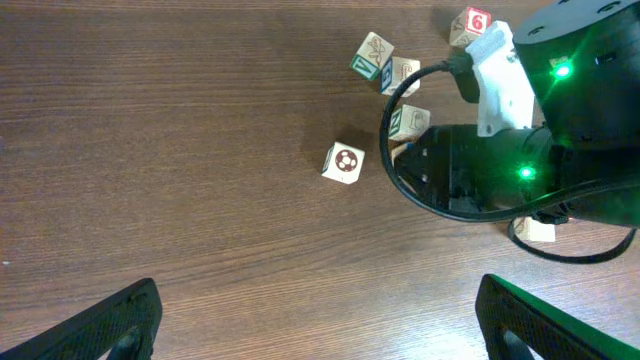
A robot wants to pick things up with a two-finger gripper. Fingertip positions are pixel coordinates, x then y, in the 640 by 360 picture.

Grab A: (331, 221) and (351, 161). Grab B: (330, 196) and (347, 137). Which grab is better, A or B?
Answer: B

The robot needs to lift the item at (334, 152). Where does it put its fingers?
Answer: [[314, 157], [363, 174]]

